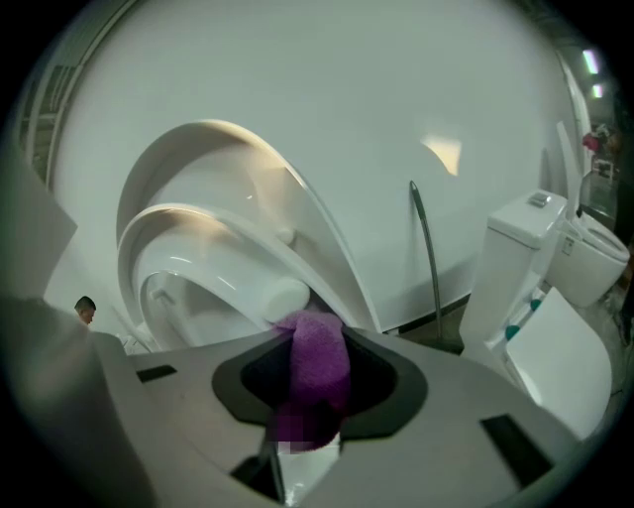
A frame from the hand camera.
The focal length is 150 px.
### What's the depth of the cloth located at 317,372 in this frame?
About 0.081 m from the camera.

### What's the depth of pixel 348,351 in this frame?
About 0.089 m from the camera.

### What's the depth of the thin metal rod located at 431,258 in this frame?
About 0.490 m from the camera.

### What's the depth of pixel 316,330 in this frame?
About 0.091 m from the camera.

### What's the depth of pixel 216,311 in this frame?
About 0.203 m from the camera.

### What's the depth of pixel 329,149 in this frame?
About 0.376 m from the camera.

